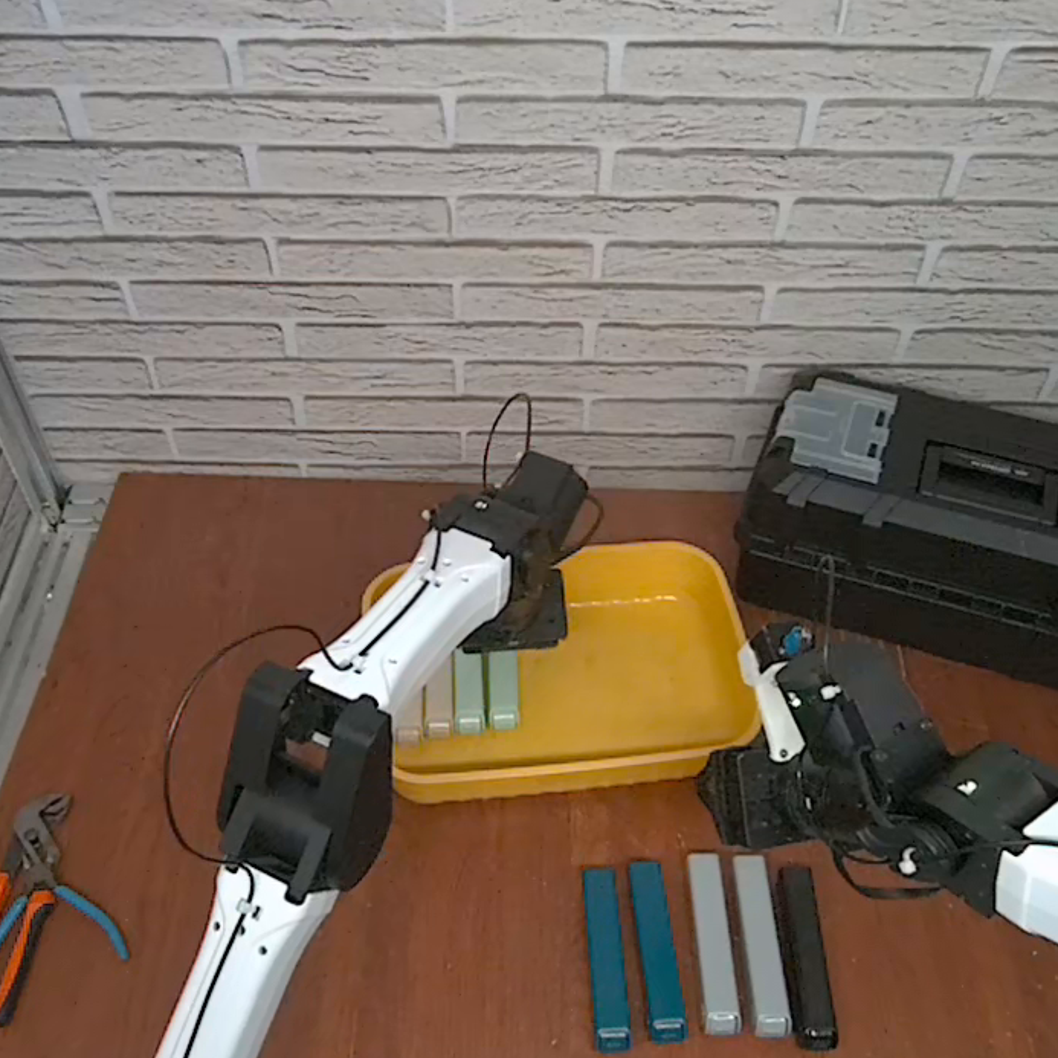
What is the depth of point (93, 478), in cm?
124.5
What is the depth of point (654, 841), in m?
0.969
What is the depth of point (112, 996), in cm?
87.6
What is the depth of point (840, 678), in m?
0.617
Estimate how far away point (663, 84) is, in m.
0.917
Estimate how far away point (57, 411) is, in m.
1.179
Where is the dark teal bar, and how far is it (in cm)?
(612, 1023), 84.6 cm
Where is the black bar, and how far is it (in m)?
(816, 1031), 0.845 m
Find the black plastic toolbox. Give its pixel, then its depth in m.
(1055, 556), 0.962 m
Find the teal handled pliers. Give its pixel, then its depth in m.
(31, 880), 0.927 m
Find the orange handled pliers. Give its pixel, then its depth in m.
(34, 924), 0.907 m
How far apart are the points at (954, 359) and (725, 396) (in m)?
0.233
